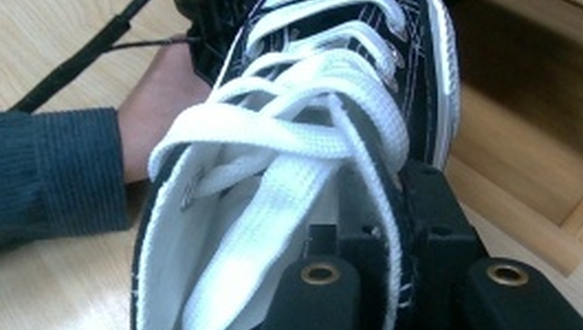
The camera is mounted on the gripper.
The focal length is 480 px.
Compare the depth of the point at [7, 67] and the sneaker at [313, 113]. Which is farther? point at [7, 67]
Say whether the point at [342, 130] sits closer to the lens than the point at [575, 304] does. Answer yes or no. yes
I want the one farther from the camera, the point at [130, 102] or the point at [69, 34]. point at [69, 34]
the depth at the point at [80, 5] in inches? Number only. 19.6
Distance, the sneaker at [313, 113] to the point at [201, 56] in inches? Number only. 7.4
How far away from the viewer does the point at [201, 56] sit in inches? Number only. 11.0
